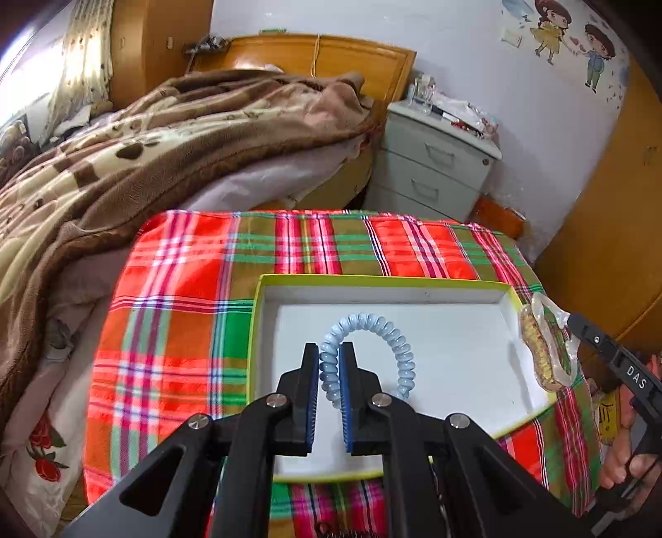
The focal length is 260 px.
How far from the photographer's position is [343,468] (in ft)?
0.466

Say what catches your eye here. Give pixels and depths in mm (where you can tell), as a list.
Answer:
- pale blue spiral hair tie (385, 331)
- yellow-green box (257, 331): 178 mm
- clip (544, 352)
- brown blanket (145, 133)

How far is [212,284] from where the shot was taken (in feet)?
0.712

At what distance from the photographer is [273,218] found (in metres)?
0.291

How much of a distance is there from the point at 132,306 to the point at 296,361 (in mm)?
162

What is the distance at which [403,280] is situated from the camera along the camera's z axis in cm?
22.4

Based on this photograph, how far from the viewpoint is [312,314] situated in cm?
21.9

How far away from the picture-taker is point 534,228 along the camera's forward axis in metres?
1.009

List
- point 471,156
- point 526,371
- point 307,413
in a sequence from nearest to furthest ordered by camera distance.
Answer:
point 307,413, point 526,371, point 471,156

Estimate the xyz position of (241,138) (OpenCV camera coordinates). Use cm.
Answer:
(-17.0, -28.6, 42.1)

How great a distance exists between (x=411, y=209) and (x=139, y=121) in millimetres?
1037

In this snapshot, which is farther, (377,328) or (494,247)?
(494,247)

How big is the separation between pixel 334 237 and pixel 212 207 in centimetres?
22.2

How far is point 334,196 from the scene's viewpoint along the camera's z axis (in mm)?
714

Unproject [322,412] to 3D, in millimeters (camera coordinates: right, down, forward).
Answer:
(-4, 92, 167)

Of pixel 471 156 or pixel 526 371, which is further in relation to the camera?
pixel 471 156

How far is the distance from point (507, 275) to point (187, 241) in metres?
0.418

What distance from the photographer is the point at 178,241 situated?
241 mm
